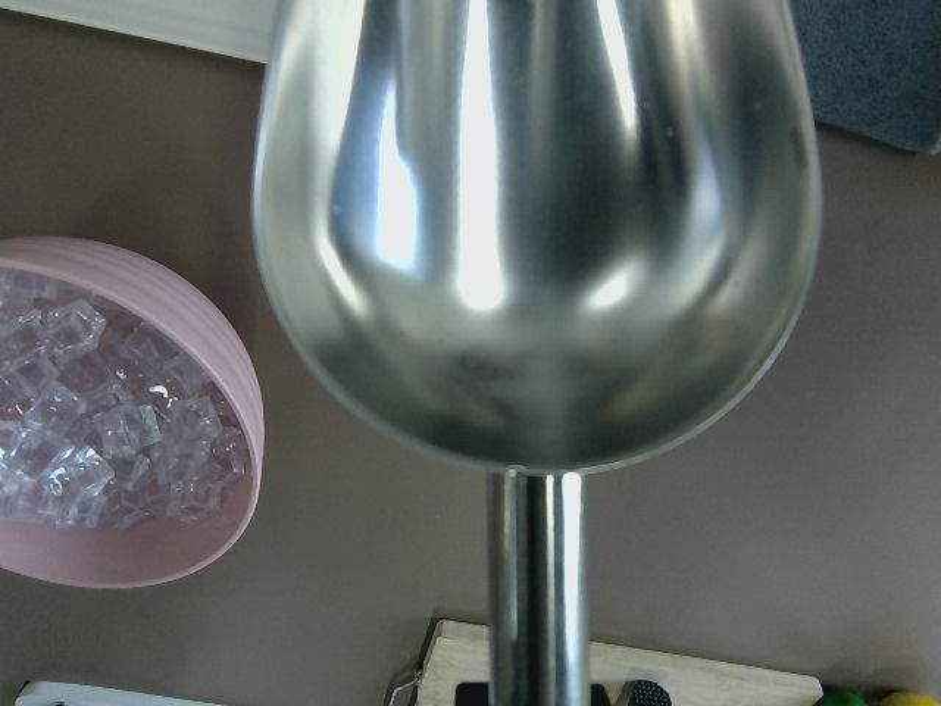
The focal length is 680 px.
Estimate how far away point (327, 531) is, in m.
0.487
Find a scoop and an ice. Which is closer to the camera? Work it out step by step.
Scoop: pixel (537, 214), depth ≈ 13.1 cm
Ice: pixel (74, 324), depth ≈ 34.7 cm
Depths: 13.1 < 34.7
Closer to the camera: scoop
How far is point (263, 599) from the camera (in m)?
0.527
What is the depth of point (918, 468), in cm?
45.2
